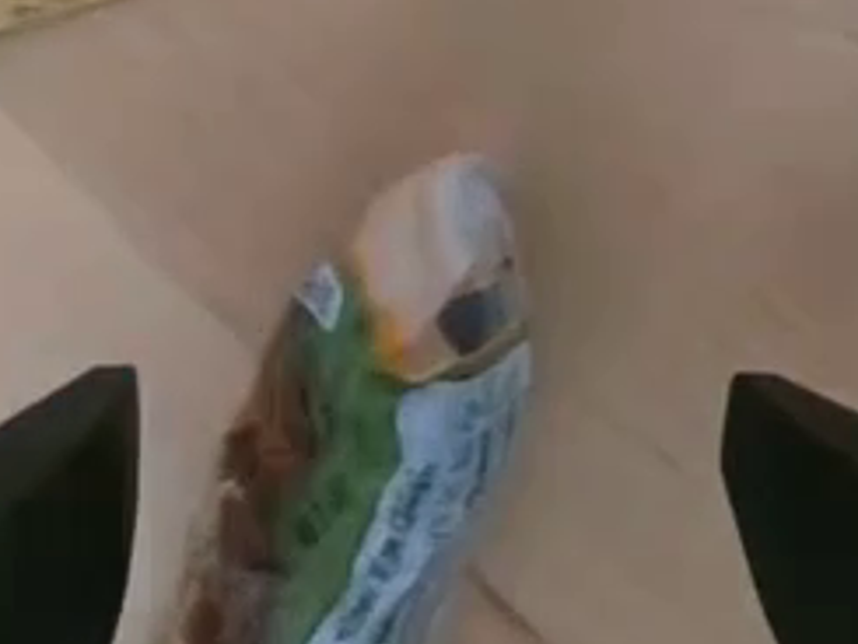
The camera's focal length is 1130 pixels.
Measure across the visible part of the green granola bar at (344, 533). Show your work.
Physical size ≈ 2.8 cm
Endpoints: (217, 483), (461, 580)
Size in pixels = √((461 − 217)² + (580 − 483)²) = 263 px
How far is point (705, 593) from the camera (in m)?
0.133
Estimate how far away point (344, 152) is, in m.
0.129
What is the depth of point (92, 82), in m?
0.133
